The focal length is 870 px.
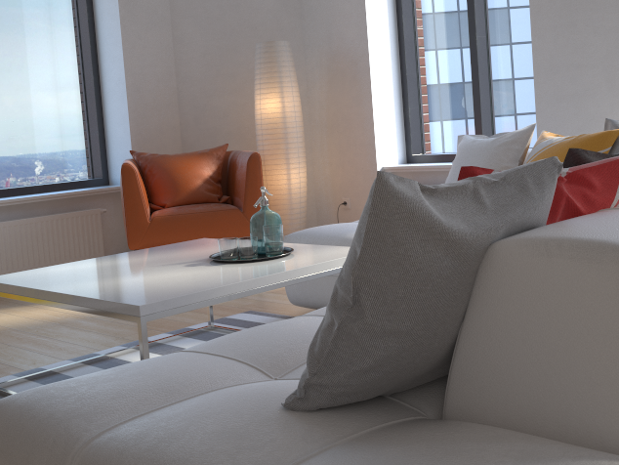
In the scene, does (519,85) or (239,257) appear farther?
(519,85)

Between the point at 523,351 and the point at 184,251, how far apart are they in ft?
7.90

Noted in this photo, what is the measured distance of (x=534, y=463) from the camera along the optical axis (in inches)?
48.8

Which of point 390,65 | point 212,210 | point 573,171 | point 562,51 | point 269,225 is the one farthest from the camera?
point 390,65

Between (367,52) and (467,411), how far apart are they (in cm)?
483

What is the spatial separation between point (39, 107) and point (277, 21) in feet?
6.14

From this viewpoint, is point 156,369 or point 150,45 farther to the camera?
point 150,45

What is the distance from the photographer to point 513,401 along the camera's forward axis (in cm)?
146

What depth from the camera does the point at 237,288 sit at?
9.25 feet

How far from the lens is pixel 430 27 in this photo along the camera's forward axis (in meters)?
6.24

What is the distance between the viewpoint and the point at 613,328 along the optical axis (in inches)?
51.7

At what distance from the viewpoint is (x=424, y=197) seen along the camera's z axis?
4.55 ft

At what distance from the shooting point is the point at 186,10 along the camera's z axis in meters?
6.49

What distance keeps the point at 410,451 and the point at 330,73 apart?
529 centimetres

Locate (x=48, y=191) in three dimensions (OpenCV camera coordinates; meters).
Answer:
(-1.88, -0.29, 6.23)

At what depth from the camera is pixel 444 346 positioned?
5.02 feet

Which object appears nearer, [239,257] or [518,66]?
[239,257]

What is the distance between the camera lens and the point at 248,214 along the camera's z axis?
547 centimetres

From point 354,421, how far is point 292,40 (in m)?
5.33

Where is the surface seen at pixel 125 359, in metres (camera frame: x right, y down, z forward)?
(-0.77, 0.53, 3.68)

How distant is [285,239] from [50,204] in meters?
2.46

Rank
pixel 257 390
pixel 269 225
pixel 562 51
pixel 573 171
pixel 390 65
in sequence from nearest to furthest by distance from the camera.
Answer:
1. pixel 257 390
2. pixel 573 171
3. pixel 269 225
4. pixel 562 51
5. pixel 390 65

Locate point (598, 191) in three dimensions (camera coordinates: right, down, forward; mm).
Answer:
(605, -85, 1802)
